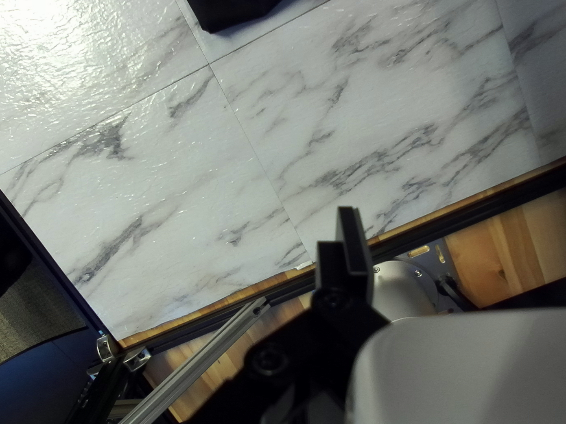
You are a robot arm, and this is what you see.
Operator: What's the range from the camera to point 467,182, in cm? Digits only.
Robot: 52.0
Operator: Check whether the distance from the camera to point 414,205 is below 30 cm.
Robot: No
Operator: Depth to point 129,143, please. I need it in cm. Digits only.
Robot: 51.8
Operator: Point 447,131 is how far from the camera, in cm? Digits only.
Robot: 50.0
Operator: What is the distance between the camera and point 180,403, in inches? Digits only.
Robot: 26.4
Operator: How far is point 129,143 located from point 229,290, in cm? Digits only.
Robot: 22.8
